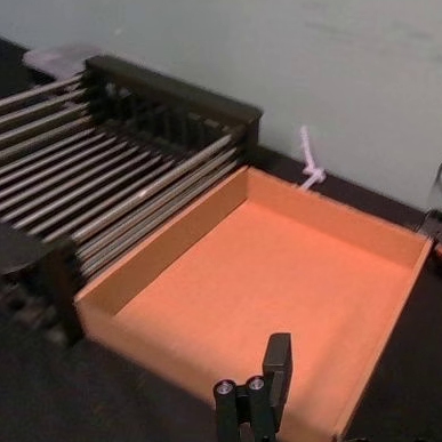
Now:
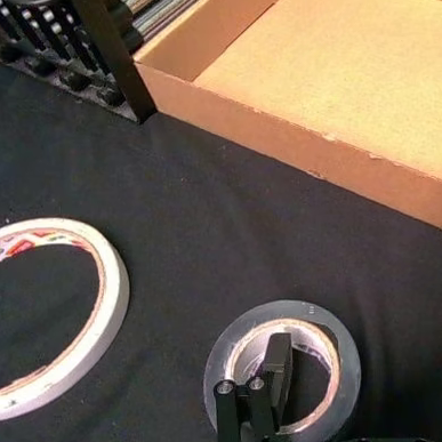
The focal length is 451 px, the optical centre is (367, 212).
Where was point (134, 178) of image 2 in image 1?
[51, 406]
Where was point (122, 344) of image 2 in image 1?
out of view
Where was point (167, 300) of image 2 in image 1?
out of view
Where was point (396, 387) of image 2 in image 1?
out of view
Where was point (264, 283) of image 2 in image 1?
out of view
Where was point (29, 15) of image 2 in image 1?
out of view
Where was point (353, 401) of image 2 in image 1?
out of view
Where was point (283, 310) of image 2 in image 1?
out of view
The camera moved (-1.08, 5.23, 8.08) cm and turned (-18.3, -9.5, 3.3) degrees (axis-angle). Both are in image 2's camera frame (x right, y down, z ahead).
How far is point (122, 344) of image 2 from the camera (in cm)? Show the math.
Match in image 1: out of view, so can't triangulate
Depth ≈ 20.0 cm
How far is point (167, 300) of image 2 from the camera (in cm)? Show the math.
Match in image 1: out of view, so can't triangulate
Depth ≈ 21.1 cm
